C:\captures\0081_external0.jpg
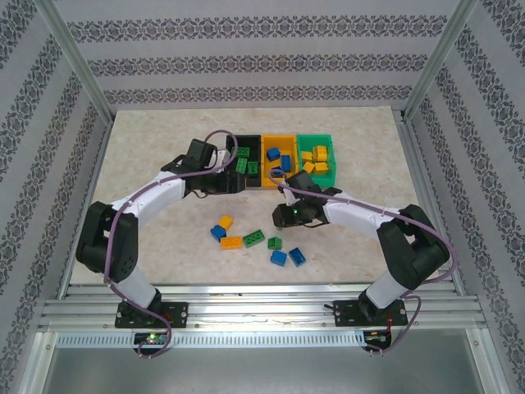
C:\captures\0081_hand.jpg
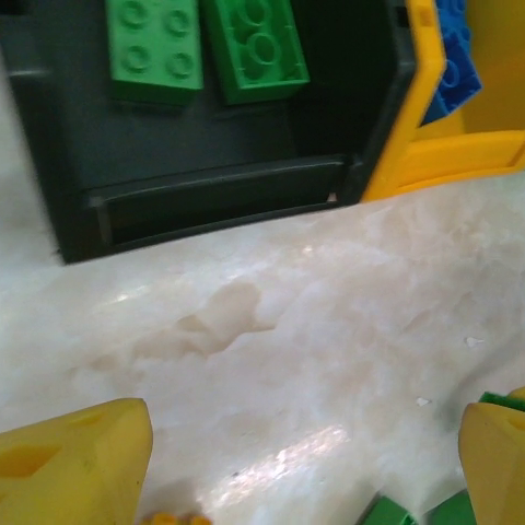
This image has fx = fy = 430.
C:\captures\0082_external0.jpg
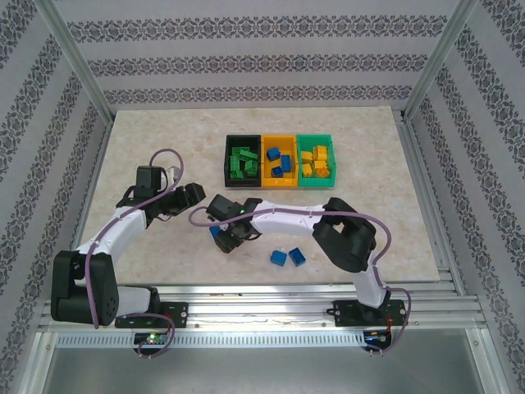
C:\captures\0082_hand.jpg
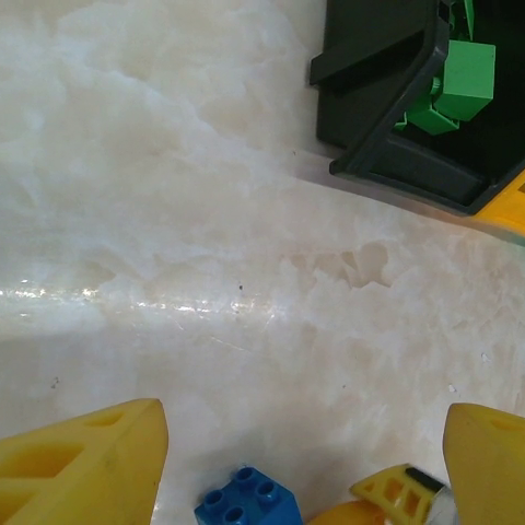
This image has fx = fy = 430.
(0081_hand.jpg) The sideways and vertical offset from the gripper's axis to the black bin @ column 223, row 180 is 2.8 cm left and 3.3 cm up.
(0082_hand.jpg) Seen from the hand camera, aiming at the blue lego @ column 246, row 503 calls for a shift down.
